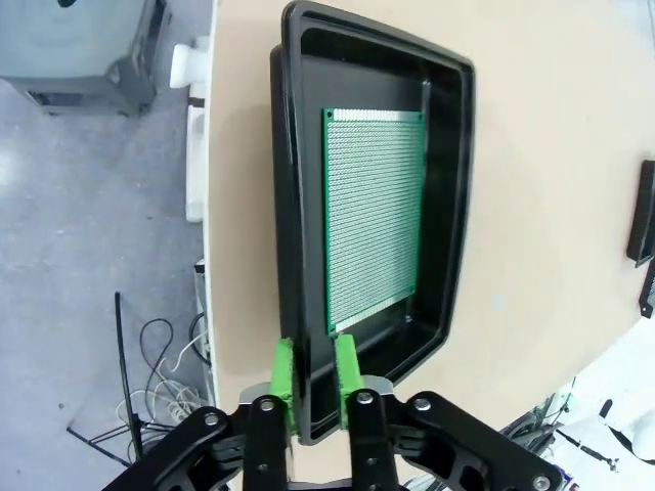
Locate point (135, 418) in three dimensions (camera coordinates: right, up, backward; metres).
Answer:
(-0.586, -0.524, -0.956)

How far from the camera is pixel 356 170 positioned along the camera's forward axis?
17.2cm

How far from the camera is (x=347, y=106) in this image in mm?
159

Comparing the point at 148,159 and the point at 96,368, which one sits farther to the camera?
the point at 96,368

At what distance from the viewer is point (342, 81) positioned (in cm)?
15.3

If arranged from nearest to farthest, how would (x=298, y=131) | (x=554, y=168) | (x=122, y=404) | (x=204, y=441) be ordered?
(x=204, y=441), (x=298, y=131), (x=554, y=168), (x=122, y=404)

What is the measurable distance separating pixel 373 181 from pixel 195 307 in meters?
1.036

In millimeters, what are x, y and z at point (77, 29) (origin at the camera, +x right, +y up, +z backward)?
(-378, 336, -399)

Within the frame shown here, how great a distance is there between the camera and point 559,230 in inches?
13.08

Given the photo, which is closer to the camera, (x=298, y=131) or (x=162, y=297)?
(x=298, y=131)

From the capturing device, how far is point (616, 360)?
81.2 centimetres

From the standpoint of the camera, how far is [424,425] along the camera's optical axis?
0.298 feet

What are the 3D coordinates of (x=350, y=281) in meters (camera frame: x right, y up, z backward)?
(0.013, -0.017, -0.188)

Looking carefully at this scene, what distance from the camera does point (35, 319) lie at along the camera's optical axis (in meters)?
0.874

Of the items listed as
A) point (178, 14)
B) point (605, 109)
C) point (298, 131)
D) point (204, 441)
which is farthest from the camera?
point (178, 14)

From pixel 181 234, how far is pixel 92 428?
809 mm

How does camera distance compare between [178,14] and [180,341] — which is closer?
[178,14]

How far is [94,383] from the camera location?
1.010 metres

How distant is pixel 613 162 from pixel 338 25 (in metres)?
0.443

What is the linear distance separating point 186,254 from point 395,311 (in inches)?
36.68

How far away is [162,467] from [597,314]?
629 millimetres

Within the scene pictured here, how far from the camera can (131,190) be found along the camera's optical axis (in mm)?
923

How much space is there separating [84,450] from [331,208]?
1.492 meters
